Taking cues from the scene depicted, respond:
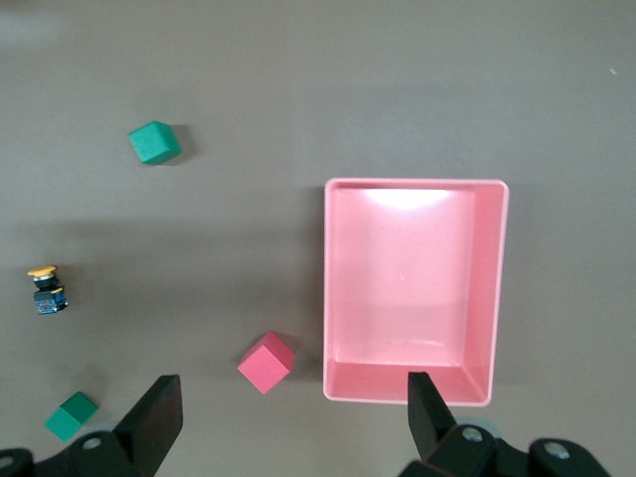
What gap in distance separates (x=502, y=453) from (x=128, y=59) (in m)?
0.707

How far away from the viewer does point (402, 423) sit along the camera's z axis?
669mm

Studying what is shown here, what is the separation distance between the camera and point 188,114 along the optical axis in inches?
24.15

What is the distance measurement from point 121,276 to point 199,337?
0.560ft

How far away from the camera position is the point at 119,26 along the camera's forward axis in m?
0.600

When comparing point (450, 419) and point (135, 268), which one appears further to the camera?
point (135, 268)

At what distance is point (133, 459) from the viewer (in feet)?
0.366

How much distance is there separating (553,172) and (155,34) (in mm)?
654

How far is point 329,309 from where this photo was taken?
0.577m

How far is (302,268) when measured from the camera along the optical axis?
0.639 metres

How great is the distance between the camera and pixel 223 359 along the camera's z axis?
0.675m

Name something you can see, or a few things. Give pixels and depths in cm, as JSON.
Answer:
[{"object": "button", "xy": [46, 289], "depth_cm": 64.5}]

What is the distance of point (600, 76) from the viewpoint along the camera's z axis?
56.1cm

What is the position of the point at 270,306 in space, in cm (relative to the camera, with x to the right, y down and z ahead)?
(-8.4, 11.3, 65.3)

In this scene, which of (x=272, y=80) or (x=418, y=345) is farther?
(x=418, y=345)

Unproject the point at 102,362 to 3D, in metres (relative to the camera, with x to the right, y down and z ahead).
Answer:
(-0.396, 0.222, 0.693)

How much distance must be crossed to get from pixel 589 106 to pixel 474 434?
25.22 inches

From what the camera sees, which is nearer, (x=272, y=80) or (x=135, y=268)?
(x=272, y=80)
